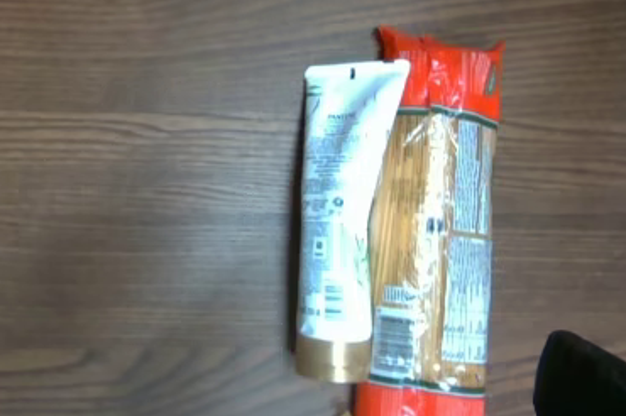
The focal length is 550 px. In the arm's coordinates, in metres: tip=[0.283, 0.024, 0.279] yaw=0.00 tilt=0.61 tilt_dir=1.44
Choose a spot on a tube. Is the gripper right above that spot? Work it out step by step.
Tube: at (354, 90)
Spot straight below the gripper: (198, 279)
Offset right in the image: about 0.102 m
Offset up in the image: about 0.128 m
Image right, in the arm's axes = (cos(yaw), sin(yaw)) = (cos(0.00), sin(0.00)) = (1.000, 0.000)
Image up, in the arm's axes = (-sin(yaw), cos(yaw)) = (0.000, 1.000)
Move = offset right * image right + offset up * image up = 0.102 * (1.000, 0.000) + 0.128 * (0.000, 1.000) = (0.102, 0.128) m
New position = tip + move = (0.283, 0.024) + (0.102, 0.128) = (0.385, 0.152) m
Length of the move = sqrt(0.102^2 + 0.128^2) = 0.164 m
Lined up (within 0.02 m)? 0.164 >= 0.02, so no
